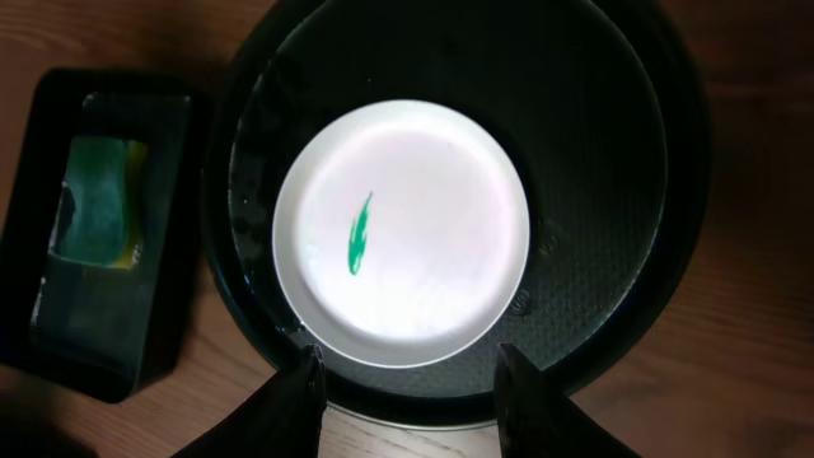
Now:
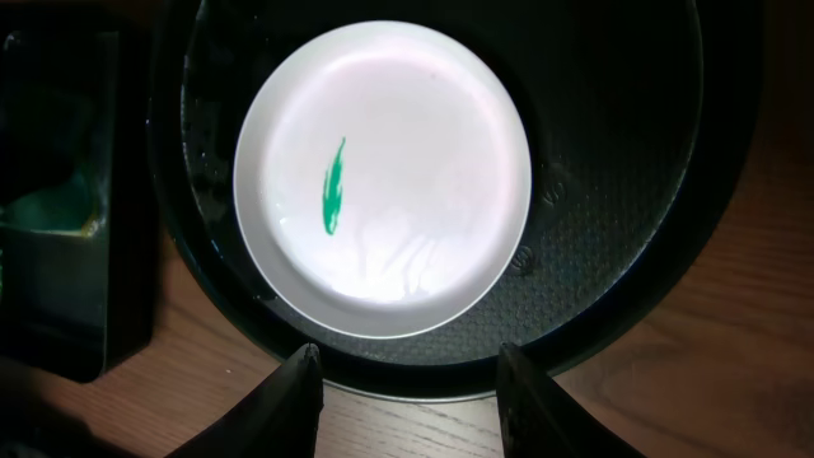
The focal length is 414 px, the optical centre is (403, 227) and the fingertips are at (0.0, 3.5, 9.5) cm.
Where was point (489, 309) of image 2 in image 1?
[491, 346]
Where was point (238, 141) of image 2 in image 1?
[280, 190]
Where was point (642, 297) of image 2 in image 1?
[626, 334]
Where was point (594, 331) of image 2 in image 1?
[584, 366]
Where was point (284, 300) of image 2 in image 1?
[308, 331]
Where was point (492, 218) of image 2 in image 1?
[496, 265]
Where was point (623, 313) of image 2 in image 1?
[609, 349]
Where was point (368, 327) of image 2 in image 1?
[381, 358]
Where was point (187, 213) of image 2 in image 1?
[225, 250]
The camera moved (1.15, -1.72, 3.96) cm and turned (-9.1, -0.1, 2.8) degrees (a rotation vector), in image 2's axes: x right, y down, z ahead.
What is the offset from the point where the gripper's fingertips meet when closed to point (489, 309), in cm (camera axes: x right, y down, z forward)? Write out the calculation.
Same point in image 1: (491, 346)
Lens distortion: small
Corrected for the turn = (491, 346) rotated by (9.1, 0.1, -2.8) degrees = (493, 273)
Parallax in y = 273 - 309 = -36 px
Pixels from centre = 273 - 227 = 46 px
Depth = (focal length * move down - pixels from centre * move ahead) / parallax = (414 * (-1.72) - 46 * 3.96) / (-36) = (-712.08 - 182.16) / (-36) = -894.24 / (-36) = 24.8 cm
Right of the camera = (x - centre x) * depth / focal length = (489 - 403) * 24.8 / 414 = 5.2 cm
Down from the camera = (y - centre y) * depth / focal length = (309 - 227) * 24.8 / 414 = 4.9 cm
From the fingertips = (right, down, depth) - fingertips = (5.2, 4.9, 24.8) - (0.0, 3.5, 9.5) = (5.2, 1.4, 15.3) cm
If I closed now, would that point be between the fingertips? no
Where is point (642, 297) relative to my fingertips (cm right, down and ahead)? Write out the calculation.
Same point in image 1: (626, 334)
Lens distortion: small
Corrected for the turn = (626, 334) rotated by (9.1, 0.1, -2.8) degrees = (624, 256)
Parallax in y = 256 - 297 = -41 px
Pixels from centre = 256 - 227 = 29 px
Depth = (focal length * move down - pixels from centre * move ahead) / parallax = (414 * (-1.72) - 29 * 3.96) / (-41) = (-712.08 - 114.84) / (-41) = -826.92 / (-41) = 20.2 cm
Right of the camera = (x - centre x) * depth / focal length = (642 - 403) * 20.2 / 414 = 11.7 cm
Down from the camera = (y - centre y) * depth / focal length = (297 - 227) * 20.2 / 414 = 3.4 cm
From the fingertips = (right, down, depth) - fingertips = (11.7, 3.4, 20.2) - (0.0, 3.5, 9.5) = (11.7, -0.1, 10.7) cm
If I closed now, would that point be between the fingertips? no
